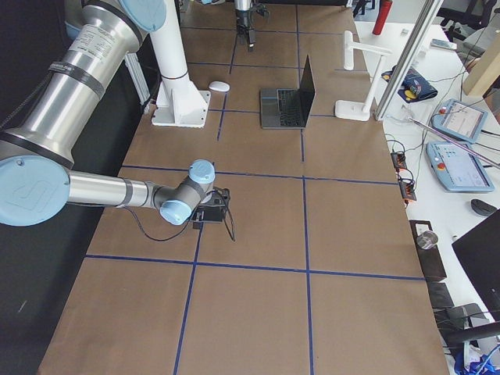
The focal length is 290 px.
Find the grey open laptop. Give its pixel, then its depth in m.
(285, 108), 1.474 m
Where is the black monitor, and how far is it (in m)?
(476, 252), 0.913 m
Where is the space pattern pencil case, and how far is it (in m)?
(414, 86), 1.727 m
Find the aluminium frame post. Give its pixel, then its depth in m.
(429, 12), 1.017 m
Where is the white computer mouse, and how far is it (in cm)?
(219, 86), 156.3 cm
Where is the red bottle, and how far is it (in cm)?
(383, 11), 200.5 cm
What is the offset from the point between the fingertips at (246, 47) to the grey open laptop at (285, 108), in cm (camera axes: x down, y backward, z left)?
26.7, -10.3, -19.8
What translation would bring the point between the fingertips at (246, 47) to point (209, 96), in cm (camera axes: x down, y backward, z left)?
18.6, -15.9, 19.6
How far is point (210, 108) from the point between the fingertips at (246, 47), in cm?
34.0
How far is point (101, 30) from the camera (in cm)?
53.8
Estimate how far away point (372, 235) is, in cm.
108.5
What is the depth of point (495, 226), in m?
0.83
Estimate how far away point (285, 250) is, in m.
1.05
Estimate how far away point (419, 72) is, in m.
1.83
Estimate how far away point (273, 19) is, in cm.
205.4
